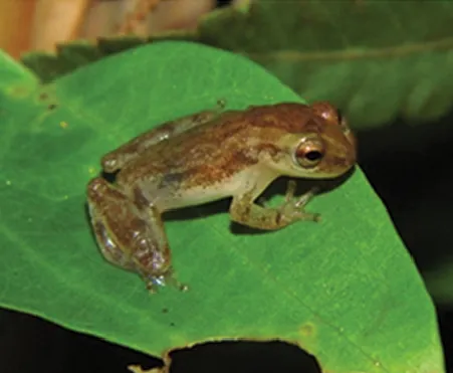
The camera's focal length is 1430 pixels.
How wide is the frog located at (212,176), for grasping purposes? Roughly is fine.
1cm.
